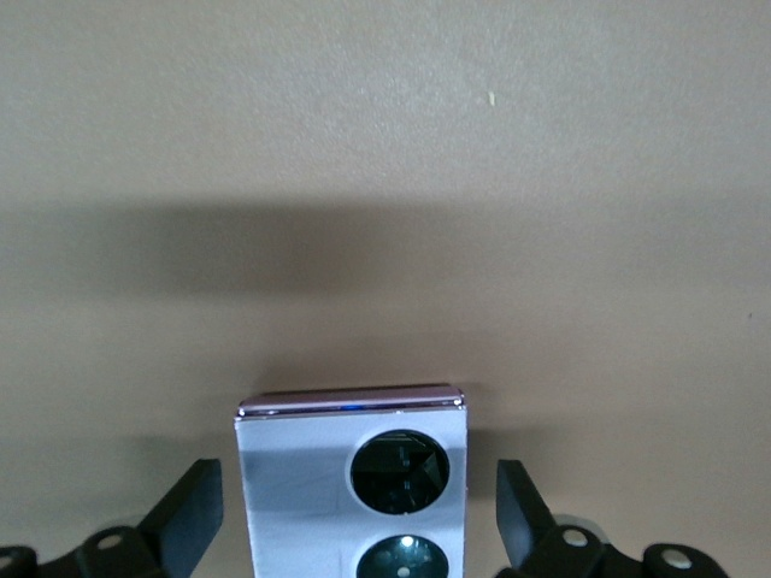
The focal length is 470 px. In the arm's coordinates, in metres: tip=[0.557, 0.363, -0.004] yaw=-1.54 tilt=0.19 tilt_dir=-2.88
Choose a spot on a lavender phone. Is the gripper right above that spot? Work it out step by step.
Lavender phone: at (349, 483)
Going straight down, the gripper lands at: (359, 470)
Offset right in the picture: about -0.003 m
Offset up in the picture: about 0.005 m (as if seen from straight overhead; perspective puts the point's pixel below the landing spot)
Picture right, in the arm's axes = (cos(yaw), sin(yaw)) = (cos(-1.54), sin(-1.54)) = (0.031, -1.000)
Picture up, in the arm's axes = (-sin(yaw), cos(yaw)) = (1.000, 0.031)
Move = offset right * picture right + offset up * picture up = -0.003 * (0.031, -1.000) + 0.005 * (1.000, 0.031) = (0.005, 0.003) m
Goal = tip + move = (0.557, 0.363) + (0.005, 0.003) = (0.562, 0.366) m
Distance to move = sqrt(0.005^2 + 0.003^2) = 0.006 m
Lined up (within 0.02 m)? 0.006 < 0.02, so yes
